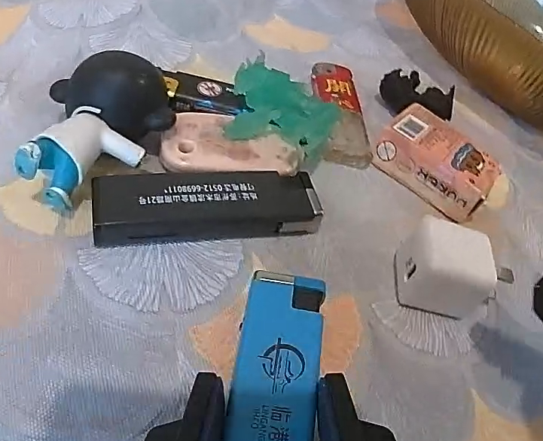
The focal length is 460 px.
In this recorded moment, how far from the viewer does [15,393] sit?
4.23 inches

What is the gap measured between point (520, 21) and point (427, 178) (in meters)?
0.31

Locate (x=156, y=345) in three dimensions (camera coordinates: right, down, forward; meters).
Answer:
(-0.034, 0.037, 0.130)

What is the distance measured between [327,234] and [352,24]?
0.21m

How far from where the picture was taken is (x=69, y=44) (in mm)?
211

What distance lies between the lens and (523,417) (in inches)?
5.66

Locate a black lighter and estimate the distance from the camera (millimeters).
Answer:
(197, 211), 151 millimeters

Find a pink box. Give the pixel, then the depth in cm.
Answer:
(438, 162), 19.6 cm

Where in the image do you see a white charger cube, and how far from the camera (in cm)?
(442, 275), 15.0 cm

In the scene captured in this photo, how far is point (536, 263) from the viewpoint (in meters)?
0.20

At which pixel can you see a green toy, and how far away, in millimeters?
(280, 113), 182 millimeters

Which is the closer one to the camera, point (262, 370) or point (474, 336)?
point (262, 370)

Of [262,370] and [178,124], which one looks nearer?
[262,370]

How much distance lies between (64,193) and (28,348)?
0.05 meters

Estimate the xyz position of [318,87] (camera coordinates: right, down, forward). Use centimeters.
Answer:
(2.4, -6.9, 23.3)

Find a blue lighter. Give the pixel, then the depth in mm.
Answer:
(280, 339), 129 mm

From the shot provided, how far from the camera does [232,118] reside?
0.608 ft

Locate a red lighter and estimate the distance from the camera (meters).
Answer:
[337,90], 0.231 meters

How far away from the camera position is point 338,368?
14.0 cm

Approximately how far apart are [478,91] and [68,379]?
31.7 centimetres

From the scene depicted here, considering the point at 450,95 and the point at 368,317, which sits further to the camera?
the point at 450,95

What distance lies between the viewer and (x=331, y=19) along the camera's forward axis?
31.7cm

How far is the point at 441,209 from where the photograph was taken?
20.3 cm
